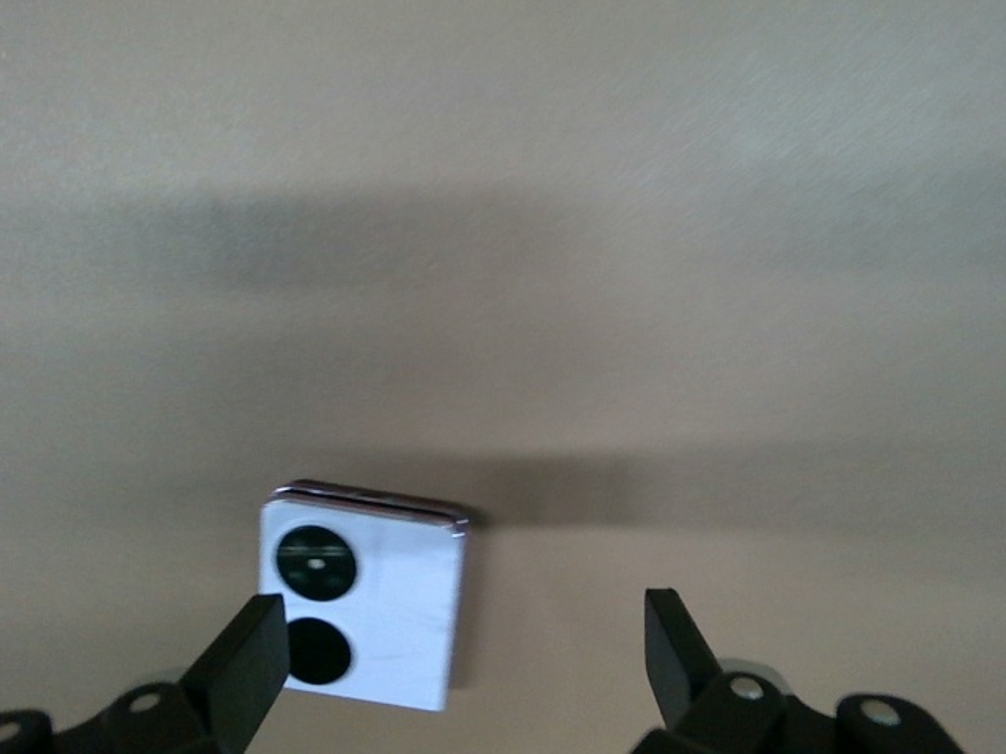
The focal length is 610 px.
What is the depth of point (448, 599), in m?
0.221
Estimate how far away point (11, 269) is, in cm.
21.3
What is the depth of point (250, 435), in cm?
22.4
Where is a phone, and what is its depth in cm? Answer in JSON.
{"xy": [365, 564], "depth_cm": 21.9}
